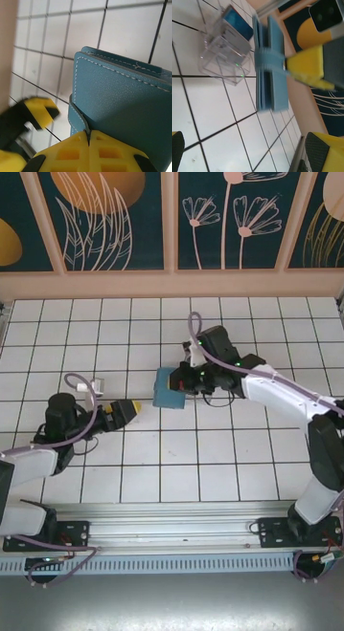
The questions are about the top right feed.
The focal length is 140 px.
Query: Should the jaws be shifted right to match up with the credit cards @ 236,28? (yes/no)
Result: no
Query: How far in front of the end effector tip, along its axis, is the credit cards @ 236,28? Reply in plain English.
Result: The gripper's remaining advance to be level with the credit cards @ 236,28 is 23.9 centimeters.
